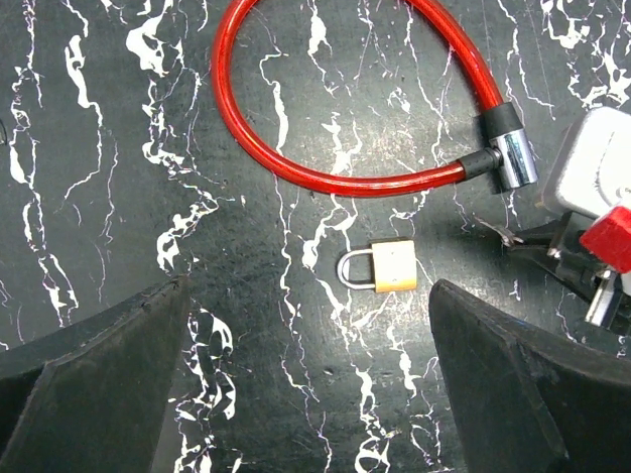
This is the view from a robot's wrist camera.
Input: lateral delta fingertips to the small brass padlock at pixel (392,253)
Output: Right by 59 mm
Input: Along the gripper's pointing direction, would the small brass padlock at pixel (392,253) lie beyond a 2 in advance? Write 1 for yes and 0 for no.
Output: 1
